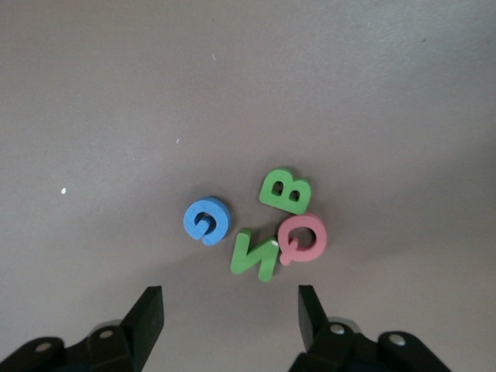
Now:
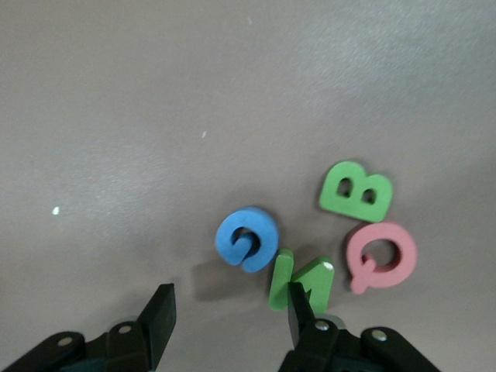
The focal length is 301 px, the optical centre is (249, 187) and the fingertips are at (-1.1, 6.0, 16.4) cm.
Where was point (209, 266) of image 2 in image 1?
[179, 239]
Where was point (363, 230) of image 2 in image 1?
[290, 220]
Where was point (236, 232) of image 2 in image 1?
[198, 216]
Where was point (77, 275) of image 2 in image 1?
[80, 240]
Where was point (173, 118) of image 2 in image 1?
[155, 126]
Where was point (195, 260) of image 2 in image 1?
[169, 234]
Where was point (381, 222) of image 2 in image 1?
[303, 214]
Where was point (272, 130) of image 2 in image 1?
[228, 141]
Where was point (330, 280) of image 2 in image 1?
[275, 253]
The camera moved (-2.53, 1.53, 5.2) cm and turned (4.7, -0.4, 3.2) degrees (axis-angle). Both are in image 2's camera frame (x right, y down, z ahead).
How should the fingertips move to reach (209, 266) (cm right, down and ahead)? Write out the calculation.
Same point in image 1: (179, 239)
Lens distortion: small
With the camera's turn undone = (179, 239) rotated by (-4.7, 0.4, -3.2) degrees = (184, 269)
Parallax in x = 184 − 209 = -25 px
Pixels from centre = 184 − 249 = -65 px
Depth = (focal length × move right − pixels from centre × move ahead) ÷ parallax = (301 × (-2.53) − (-65) × 5.2) ÷ (-25) = (-761.53 − (-338)) ÷ (-25) = -423.53 ÷ (-25) = 16.9 cm
Right of the camera = (x − centre x) × depth ÷ focal length = (209 − 249) × 16.9 ÷ 301 = -2.2 cm
Down from the camera = (y − centre y) × depth ÷ focal length = (266 − 187) × 16.9 ÷ 301 = 4.4 cm
From the fingertips = (right, down, depth) − fingertips = (-2.2, 4.4, 16.9) − (-1.1, 6.0, 16.4) = (-1.1, -1.6, 0.5) cm
Between the fingers? maybe
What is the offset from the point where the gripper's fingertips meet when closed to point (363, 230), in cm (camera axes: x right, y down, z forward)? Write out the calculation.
Same point in image 1: (290, 220)
Lens distortion: small
With the camera's turn undone = (290, 220) rotated by (-4.7, 0.4, -3.2) degrees = (295, 243)
Parallax in x = 295 − 363 = -68 px
Pixels from centre = 295 − 249 = 46 px
Depth = (focal length × move right − pixels from centre × move ahead) ÷ parallax = (301 × (-2.53) − 46 × 5.2) ÷ (-68) = (-761.53 − 239.2) ÷ (-68) = -1000.73 ÷ (-68) = 14.7 cm
Right of the camera = (x − centre x) × depth ÷ focal length = (363 − 249) × 14.7 ÷ 301 = 5.6 cm
Down from the camera = (y − centre y) × depth ÷ focal length = (230 − 187) × 14.7 ÷ 301 = 2.1 cm
From the fingertips = (right, down, depth) − fingertips = (5.6, 2.1, 14.7) − (-1.1, 6.0, 16.4) = (6.7, -3.9, -1.7) cm
Between the fingers? no
